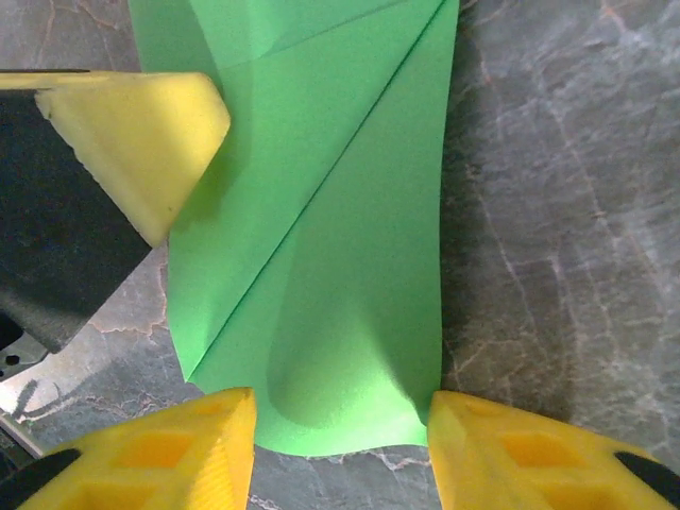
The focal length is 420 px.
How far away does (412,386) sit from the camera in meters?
0.092

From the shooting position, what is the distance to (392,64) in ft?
0.260

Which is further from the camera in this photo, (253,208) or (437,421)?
(253,208)

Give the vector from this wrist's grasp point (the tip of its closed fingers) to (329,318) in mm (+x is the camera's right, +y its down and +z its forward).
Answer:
(-4, -19, 7)

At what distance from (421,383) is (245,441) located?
0.127 ft

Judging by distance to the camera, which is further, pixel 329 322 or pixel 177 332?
pixel 177 332

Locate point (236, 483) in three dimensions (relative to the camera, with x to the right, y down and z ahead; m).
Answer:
(-0.021, 0.044, 0.078)

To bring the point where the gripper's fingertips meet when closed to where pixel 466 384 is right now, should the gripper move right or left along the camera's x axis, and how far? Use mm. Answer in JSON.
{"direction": "right", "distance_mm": 25}

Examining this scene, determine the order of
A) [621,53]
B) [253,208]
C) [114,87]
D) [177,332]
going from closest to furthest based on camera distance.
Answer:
1. [621,53]
2. [114,87]
3. [253,208]
4. [177,332]

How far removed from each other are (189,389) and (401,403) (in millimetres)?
92

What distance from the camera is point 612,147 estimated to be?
64 mm

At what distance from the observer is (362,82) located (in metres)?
0.083

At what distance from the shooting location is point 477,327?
8.2 centimetres

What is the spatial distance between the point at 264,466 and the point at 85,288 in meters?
0.083

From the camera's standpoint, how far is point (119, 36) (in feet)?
0.430

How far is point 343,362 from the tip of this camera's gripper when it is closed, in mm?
11

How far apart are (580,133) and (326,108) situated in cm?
4.9

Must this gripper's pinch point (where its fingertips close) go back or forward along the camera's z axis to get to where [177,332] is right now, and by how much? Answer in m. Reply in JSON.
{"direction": "forward", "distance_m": 0.046}

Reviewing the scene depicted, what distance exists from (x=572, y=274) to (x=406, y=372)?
4.0cm

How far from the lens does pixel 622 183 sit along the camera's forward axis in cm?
6.4

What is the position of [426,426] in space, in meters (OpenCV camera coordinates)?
(0.018, 0.039, 0.092)

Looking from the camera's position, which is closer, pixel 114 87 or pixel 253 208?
pixel 114 87

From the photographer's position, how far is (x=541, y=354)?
7.6 centimetres

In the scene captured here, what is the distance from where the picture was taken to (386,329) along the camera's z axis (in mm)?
92

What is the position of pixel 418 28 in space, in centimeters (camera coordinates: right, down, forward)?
(1.3, -4.1, 7.5)

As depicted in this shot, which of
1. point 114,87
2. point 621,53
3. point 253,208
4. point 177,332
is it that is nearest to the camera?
point 621,53
